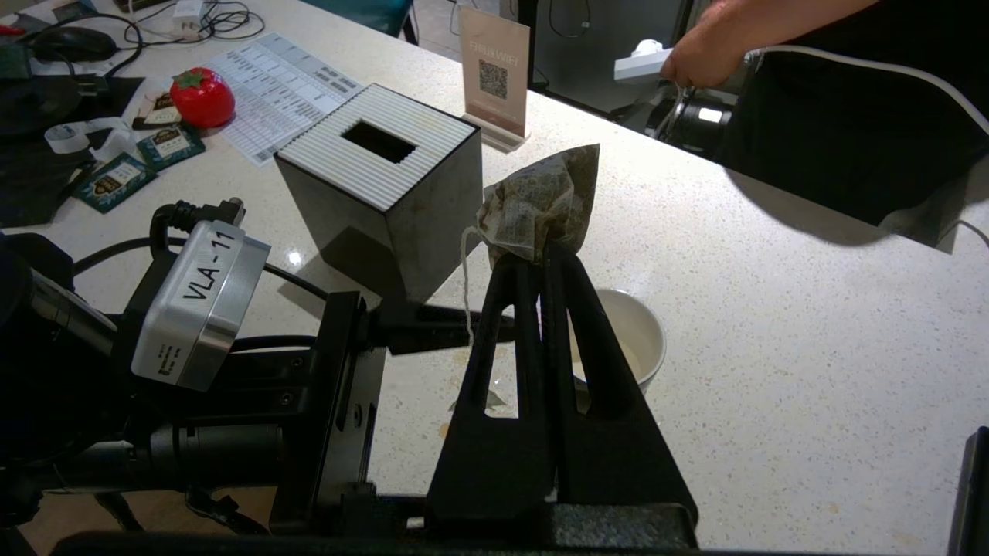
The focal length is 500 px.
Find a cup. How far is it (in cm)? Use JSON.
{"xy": [637, 325], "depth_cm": 40.7}
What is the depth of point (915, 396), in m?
0.442
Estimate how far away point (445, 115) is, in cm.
45.8
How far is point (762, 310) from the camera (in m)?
0.501
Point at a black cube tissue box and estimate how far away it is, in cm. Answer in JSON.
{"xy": [379, 167], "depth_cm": 42.1}
